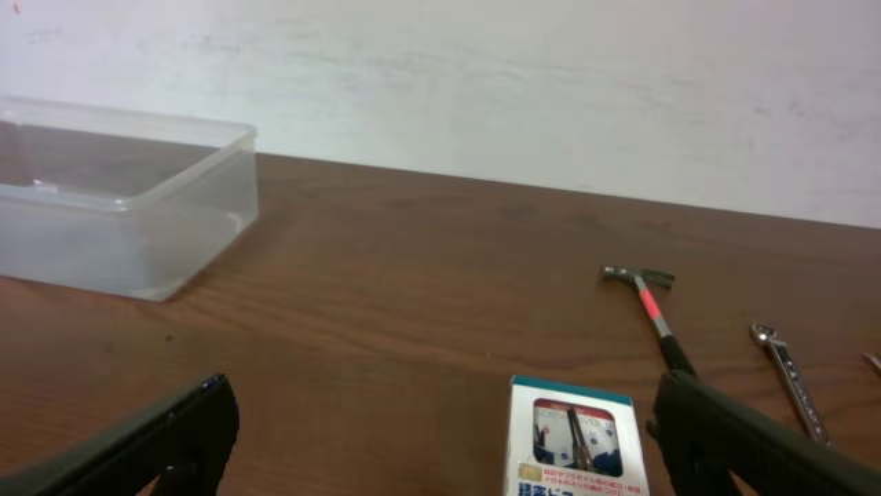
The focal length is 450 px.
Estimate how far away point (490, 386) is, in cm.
31.3
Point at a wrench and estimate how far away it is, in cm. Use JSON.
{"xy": [763, 332], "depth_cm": 37.2}
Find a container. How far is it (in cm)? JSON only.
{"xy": [130, 183], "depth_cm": 50.4}
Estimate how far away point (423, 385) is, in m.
0.310
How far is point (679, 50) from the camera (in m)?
0.496
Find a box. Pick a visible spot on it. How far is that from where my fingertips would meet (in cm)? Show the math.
Where the fingertips would meet: at (435, 410), depth ≈ 9.5 cm
Box: at (560, 412), depth ≈ 27.4 cm
Ahead = object depth − fingertip depth = 27.4 − 9.5 = 17.9 cm
Right of the fingertips ≈ 7.7 cm
Down from the fingertips ≈ 6.8 cm
Total distance = √(ahead² + right² + down²) = √(17.9² + 7.7² + 6.8²) = 20.6 cm
